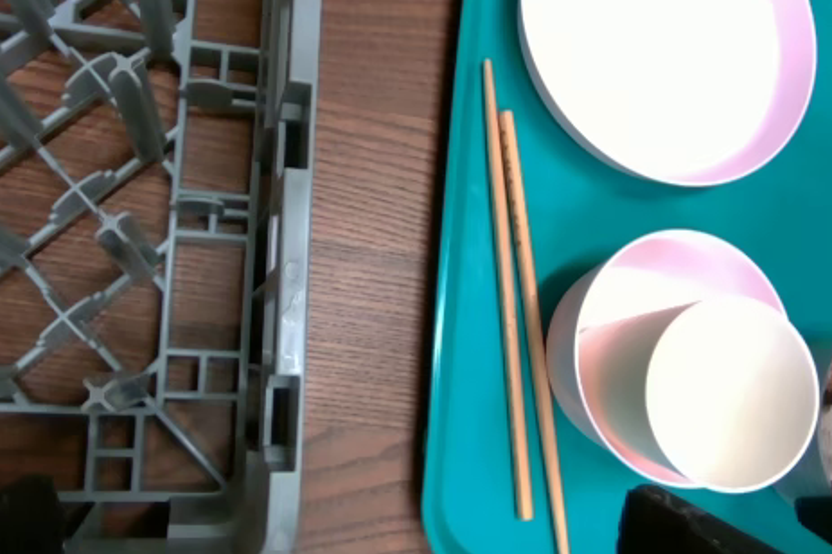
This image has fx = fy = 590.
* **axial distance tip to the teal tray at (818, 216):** 27.2 centimetres
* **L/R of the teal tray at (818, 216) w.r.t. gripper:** right
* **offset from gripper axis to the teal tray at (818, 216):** right by 29.3 centimetres and down by 3.8 centimetres
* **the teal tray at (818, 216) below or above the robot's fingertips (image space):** above
